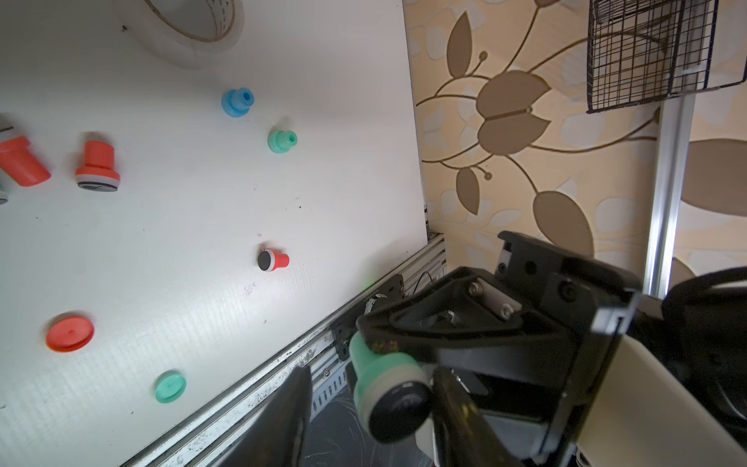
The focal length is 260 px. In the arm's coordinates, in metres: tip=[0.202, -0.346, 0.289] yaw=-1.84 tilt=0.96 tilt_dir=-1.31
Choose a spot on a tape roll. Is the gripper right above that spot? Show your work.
Tape roll: pixel (200, 18)
Where the gripper would land: (373, 380)
Error right in the image ≈ 0.033 m (measured in the arm's xy plane; from this camera angle, the point appears left of the landing spot)
Error up in the image ≈ 0.255 m
Image right, in the arm's axes = (cos(yaw), sin(yaw)) = (cos(-1.84), sin(-1.84)) = (-0.266, -0.964)
Image up, in the arm's axes = (-sin(yaw), cos(yaw)) = (0.964, -0.266)
Move = error right × image right + error up × image up = 0.033 × (-0.266, -0.964) + 0.255 × (0.964, -0.266) = (0.237, -0.100) m
Target = tip + move = (0.202, -0.346) + (0.237, -0.100) = (0.439, -0.446) m
Length of the move = √(0.237² + (-0.100)²) = 0.257 m
Lined up (within 0.02 m)? 0.257 ≥ 0.02, so no
